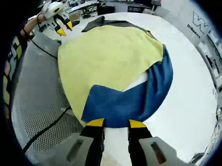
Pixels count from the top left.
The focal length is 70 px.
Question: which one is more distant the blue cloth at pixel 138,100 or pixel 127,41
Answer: pixel 127,41

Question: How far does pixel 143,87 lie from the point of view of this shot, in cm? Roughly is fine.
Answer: about 17 centimeters

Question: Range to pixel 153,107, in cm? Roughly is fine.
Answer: about 14 centimeters

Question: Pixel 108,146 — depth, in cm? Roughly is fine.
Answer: about 13 centimeters

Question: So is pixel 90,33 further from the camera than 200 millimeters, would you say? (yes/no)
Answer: yes

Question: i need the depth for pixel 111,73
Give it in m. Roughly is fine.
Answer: about 0.18 meters

